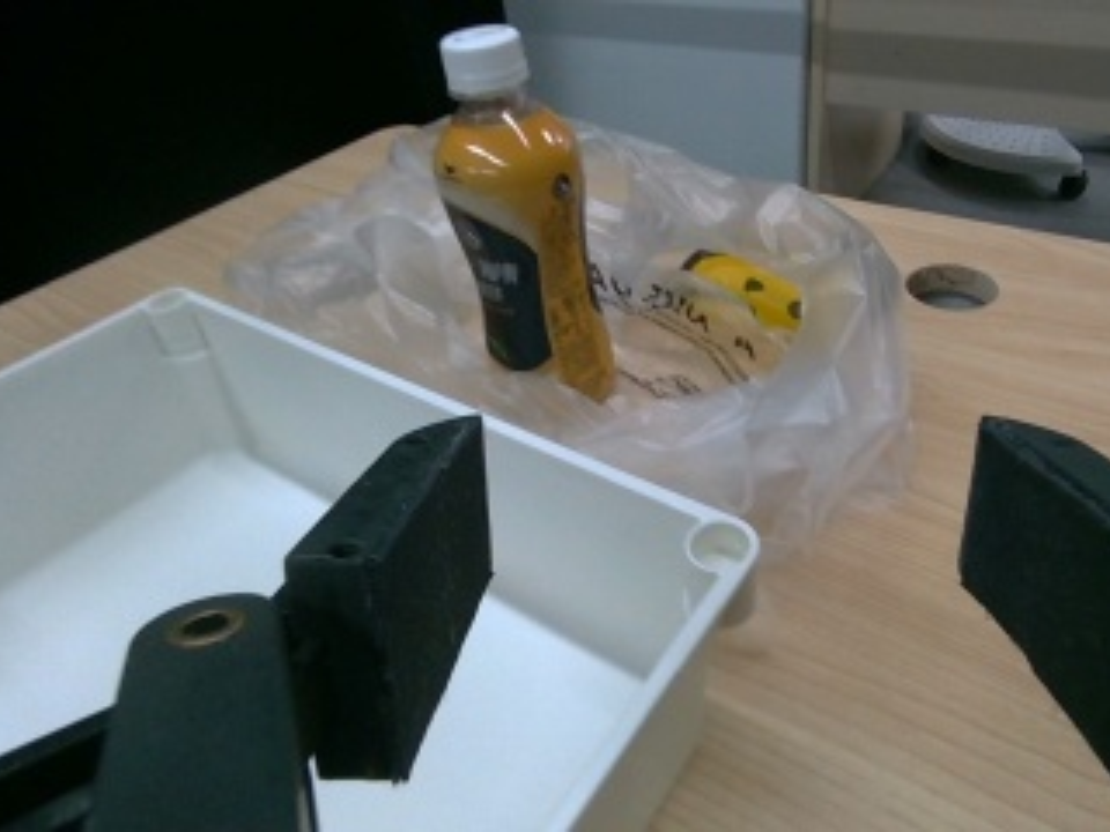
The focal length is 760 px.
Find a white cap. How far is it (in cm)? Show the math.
Pixel: (487, 57)
Opposite edges: (447, 70), (521, 54)
Apparent size = √((521 − 447)² + (70 − 54)²) = 76 px
Actual size ≈ 2.8 cm
Distance = focal length × actual size / apparent size = 760 × 2.8 / 76 = 28.0 cm
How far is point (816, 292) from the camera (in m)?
0.283
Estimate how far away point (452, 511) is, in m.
0.087
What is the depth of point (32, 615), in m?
0.294
